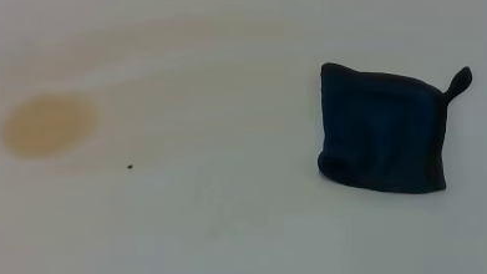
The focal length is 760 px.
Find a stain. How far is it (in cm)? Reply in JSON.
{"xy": [45, 126], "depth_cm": 61.5}
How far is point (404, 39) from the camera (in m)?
0.67
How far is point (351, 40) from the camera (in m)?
0.67
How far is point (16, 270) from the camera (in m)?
0.54
